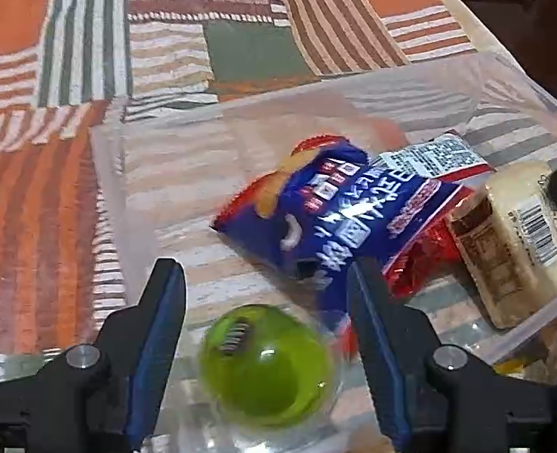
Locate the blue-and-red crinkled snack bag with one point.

(334, 210)

